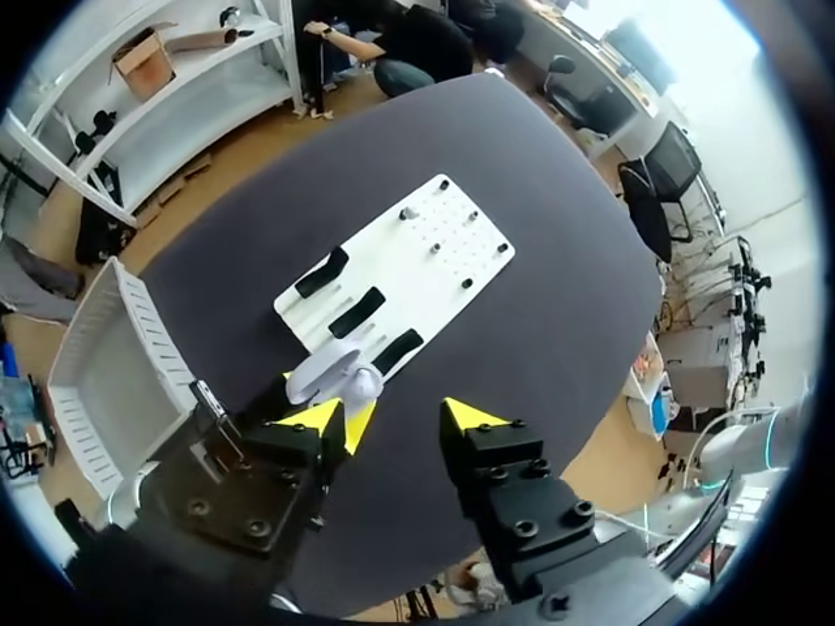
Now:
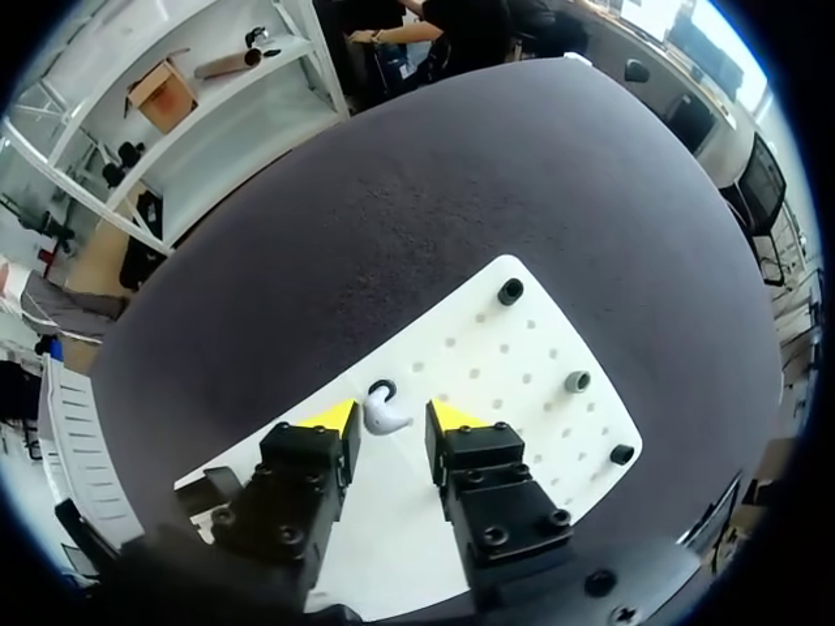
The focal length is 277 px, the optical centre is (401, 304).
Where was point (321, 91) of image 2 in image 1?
[274, 67]
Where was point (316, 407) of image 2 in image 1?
[377, 227]
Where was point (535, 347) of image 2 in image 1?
[457, 206]
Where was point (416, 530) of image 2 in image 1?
[425, 276]
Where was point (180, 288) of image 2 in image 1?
[275, 189]
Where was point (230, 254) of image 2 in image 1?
[313, 172]
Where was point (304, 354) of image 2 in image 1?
[367, 209]
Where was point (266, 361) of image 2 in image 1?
[348, 214]
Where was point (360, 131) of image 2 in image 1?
[373, 119]
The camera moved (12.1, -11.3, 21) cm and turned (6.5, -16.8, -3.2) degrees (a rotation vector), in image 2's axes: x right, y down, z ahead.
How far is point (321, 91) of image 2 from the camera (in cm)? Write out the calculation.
In image 1: (274, 67)
Lens distortion: too large to triangulate
Depth ≈ 104.3 cm
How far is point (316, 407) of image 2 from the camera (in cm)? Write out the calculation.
In image 1: (377, 227)
Lens distortion: too large to triangulate
Depth ≈ 13.5 cm
